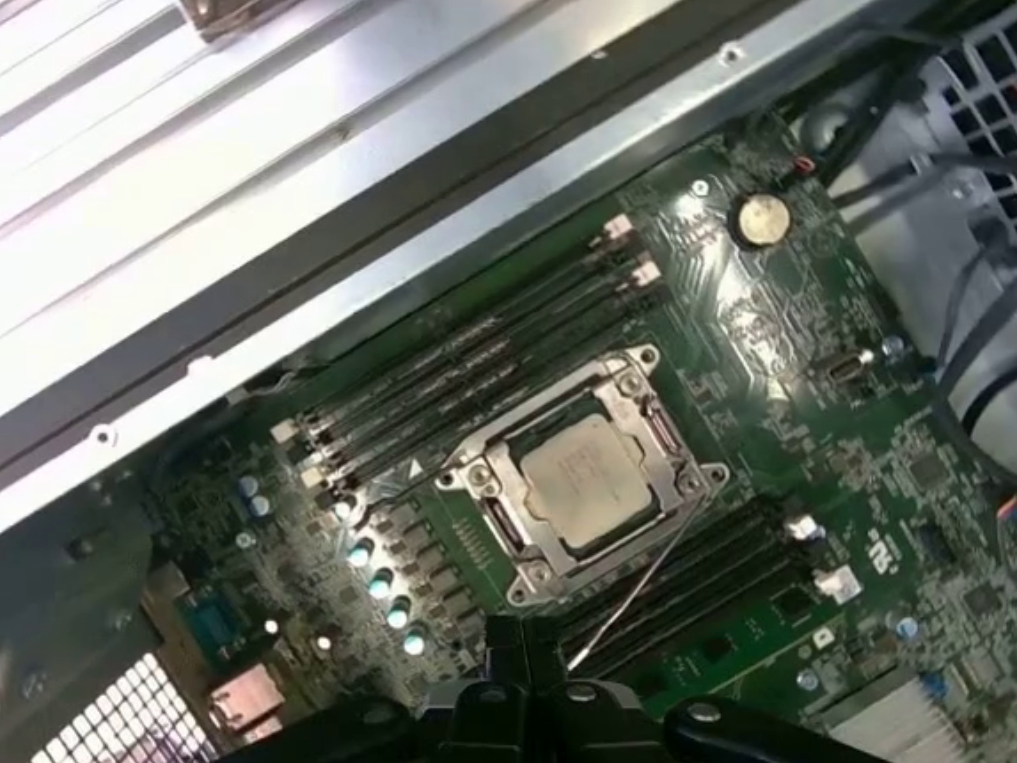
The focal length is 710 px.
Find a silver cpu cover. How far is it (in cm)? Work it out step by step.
Pixel: (581, 476)
Endpoints: (494, 530), (673, 422)
Apparent size = √((673 - 494)² + (530 - 422)²) = 209 px
Physical size ≈ 8.3 cm
Distance from the camera = focal length × physical size / apparent size = 710 × 8.3 / 209 = 28.2 cm
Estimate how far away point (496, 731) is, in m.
0.101
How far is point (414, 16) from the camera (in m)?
0.302
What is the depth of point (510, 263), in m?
0.278
